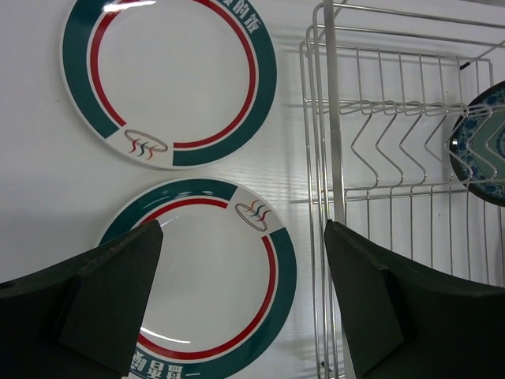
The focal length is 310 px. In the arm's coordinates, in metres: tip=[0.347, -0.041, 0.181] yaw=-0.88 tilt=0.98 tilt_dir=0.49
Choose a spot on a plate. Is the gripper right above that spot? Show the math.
Plate: at (170, 79)
Spot straight below the gripper: (200, 222)
Gap right in the image ≈ -0.031 m
Gap up in the image ≈ 0.141 m
Image right, in the arm's axes = (cos(yaw), sin(yaw)) = (cos(-0.88), sin(-0.88)) = (0.637, -0.771)
Image up, in the arm's axes = (-sin(yaw), cos(yaw)) = (0.771, 0.637)
Move = gap right × image right + gap up × image up = -0.031 × (0.637, -0.771) + 0.141 × (0.771, 0.637) = (0.089, 0.114) m
Target = tip + move = (0.347, -0.041) + (0.089, 0.114) = (0.436, 0.073) m
Distance to move = √(0.089² + 0.114²) = 0.145 m
Lined up (within 0.02 m)? 0.145 ≥ 0.02, so no
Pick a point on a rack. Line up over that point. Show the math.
Rack: at (388, 90)
Spot straight below the gripper: (200, 222)
Gap right in the image ≈ 0.231 m
Gap up in the image ≈ 0.160 m
Image right, in the arm's axes = (cos(yaw), sin(yaw)) = (cos(-0.88), sin(-0.88)) = (0.637, -0.771)
Image up, in the arm's axes = (-sin(yaw), cos(yaw)) = (0.771, 0.637)
Move = gap right × image right + gap up × image up = 0.231 × (0.637, -0.771) + 0.160 × (0.771, 0.637) = (0.271, -0.076) m
Target = tip + move = (0.347, -0.041) + (0.271, -0.076) = (0.618, -0.117) m
Distance to move = √(0.271² + (-0.076)²) = 0.281 m
Already lined up (within 0.02 m)? 0.281 ≥ 0.02, so no
